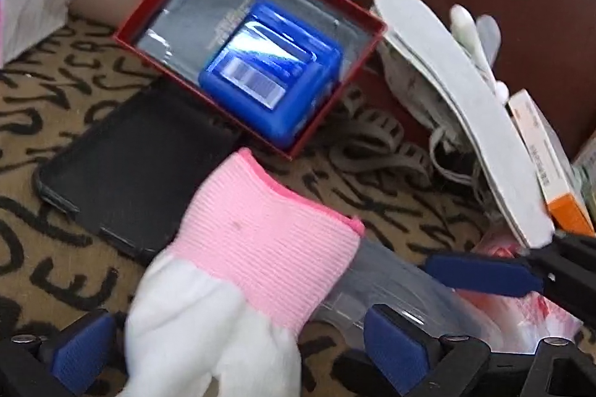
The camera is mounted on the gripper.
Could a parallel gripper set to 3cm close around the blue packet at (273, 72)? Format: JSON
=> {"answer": false}
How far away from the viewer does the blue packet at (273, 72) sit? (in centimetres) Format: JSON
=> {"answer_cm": 21.6}
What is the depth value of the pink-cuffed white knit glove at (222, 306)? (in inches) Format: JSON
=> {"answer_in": 5.8}
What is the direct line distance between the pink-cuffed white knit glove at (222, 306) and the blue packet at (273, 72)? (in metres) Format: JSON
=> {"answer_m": 0.120}
